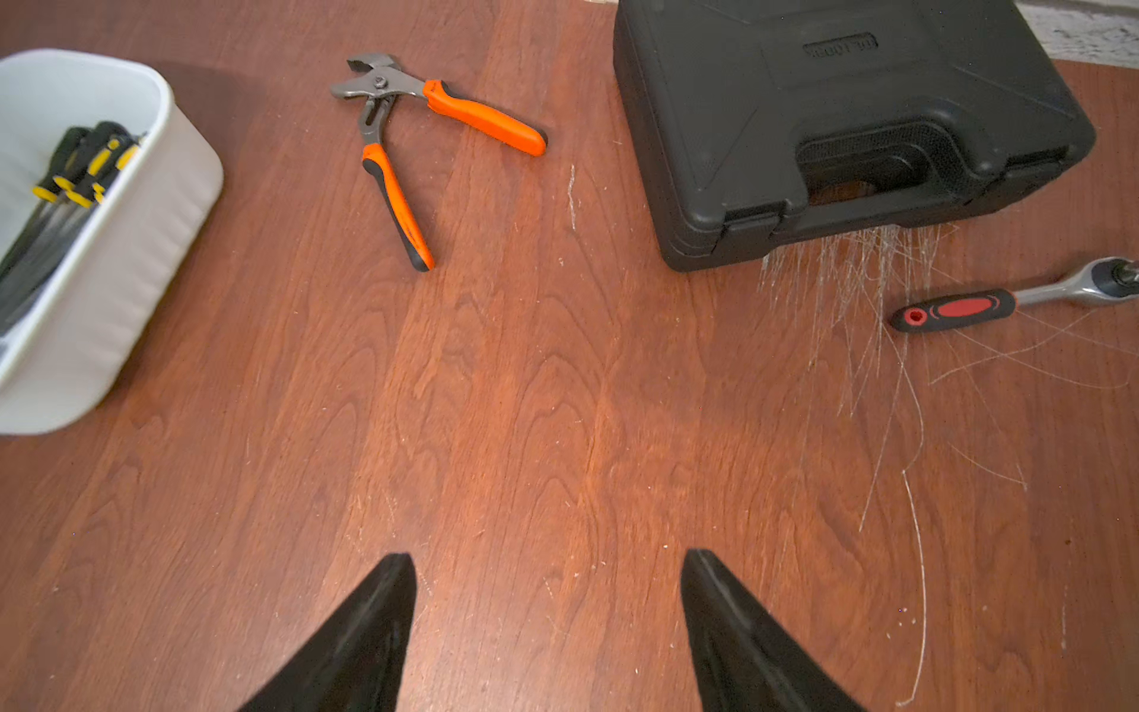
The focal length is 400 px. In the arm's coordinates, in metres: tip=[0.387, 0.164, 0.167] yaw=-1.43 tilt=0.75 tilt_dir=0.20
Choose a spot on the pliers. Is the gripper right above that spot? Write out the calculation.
Pliers: pixel (385, 82)
Spot straight below the gripper: (569, 518)
Error right in the image ≈ -0.149 m
Error up in the image ≈ 0.306 m
Image right, in the arm's axes = (cos(yaw), sin(yaw)) = (cos(-1.43), sin(-1.43)) = (0.140, -0.990)
Image up, in the arm's axes = (-sin(yaw), cos(yaw)) = (0.990, 0.140)
Move = error right × image right + error up × image up = -0.149 × (0.140, -0.990) + 0.306 × (0.990, 0.140) = (0.282, 0.190) m
Target = tip + move = (0.387, 0.164) + (0.282, 0.190) = (0.669, 0.354) m
Distance to move = √(0.282² + 0.190²) = 0.340 m
Lined up (within 0.02 m)? 0.340 ≥ 0.02, so no
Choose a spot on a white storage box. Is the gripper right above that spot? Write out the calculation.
White storage box: pixel (160, 194)
Spot straight below the gripper: (569, 518)
Error right in the image ≈ -0.269 m
Error up in the image ≈ 0.187 m
Image right, in the arm's axes = (cos(yaw), sin(yaw)) = (cos(-1.43), sin(-1.43)) = (0.140, -0.990)
Image up, in the arm's axes = (-sin(yaw), cos(yaw)) = (0.990, 0.140)
Move = error right × image right + error up × image up = -0.269 × (0.140, -0.990) + 0.187 × (0.990, 0.140) = (0.147, 0.292) m
Target = tip + move = (0.387, 0.164) + (0.147, 0.292) = (0.534, 0.456) m
Distance to move = √(0.147² + 0.292²) = 0.327 m
Lined up (within 0.02 m)? 0.327 ≥ 0.02, so no
